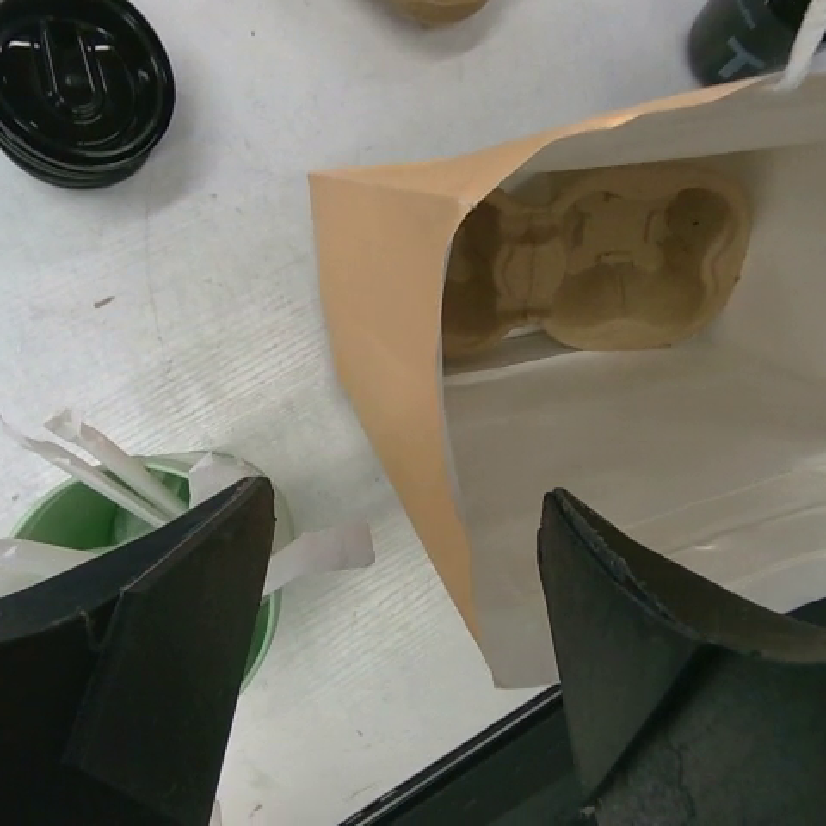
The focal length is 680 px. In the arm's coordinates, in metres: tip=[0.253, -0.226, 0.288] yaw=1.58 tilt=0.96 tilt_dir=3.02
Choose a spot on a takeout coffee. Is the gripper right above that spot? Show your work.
Takeout coffee: at (71, 88)
Going straight down, the gripper lands at: (344, 473)
Error right in the image ≈ -0.142 m
Error up in the image ≈ 0.192 m
Image right, in the arm's axes = (cos(yaw), sin(yaw)) = (cos(1.58), sin(1.58)) = (-0.009, 1.000)
Image up, in the arm's axes = (-sin(yaw), cos(yaw)) = (-1.000, -0.009)
Move = error right * image right + error up * image up = -0.142 * (-0.009, 1.000) + 0.192 * (-1.000, -0.009) = (-0.191, -0.144) m
New position = tip + move = (0.253, -0.226) + (-0.191, -0.144) = (0.062, -0.370) m
Length of the move = sqrt((-0.191)^2 + (-0.144)^2) = 0.239 m
Lined up (within 0.02 m)? 0.239 >= 0.02, so no
